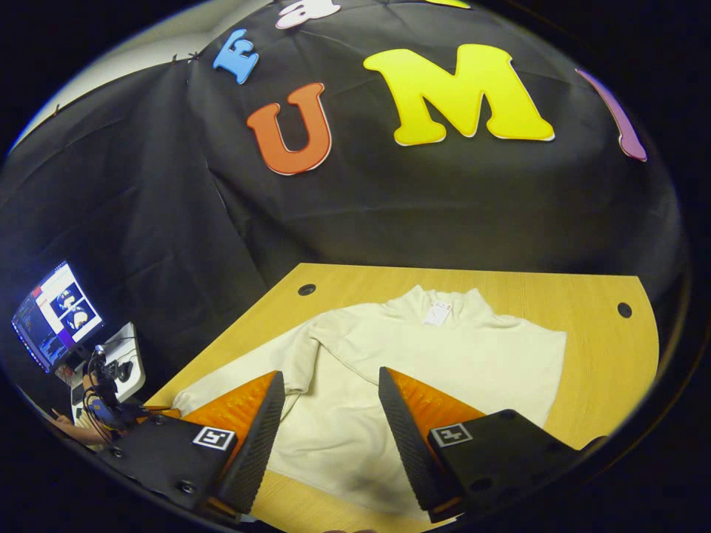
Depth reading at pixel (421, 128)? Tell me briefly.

It's 0.441m away.

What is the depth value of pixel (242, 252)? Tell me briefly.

Somewhere near 0.918m.

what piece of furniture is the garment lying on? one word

table

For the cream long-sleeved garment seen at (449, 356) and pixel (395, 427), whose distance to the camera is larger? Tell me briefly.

It's the cream long-sleeved garment seen at (449, 356).

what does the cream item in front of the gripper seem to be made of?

soft fabric

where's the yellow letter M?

It's on the black cloth backdrop behind the table.

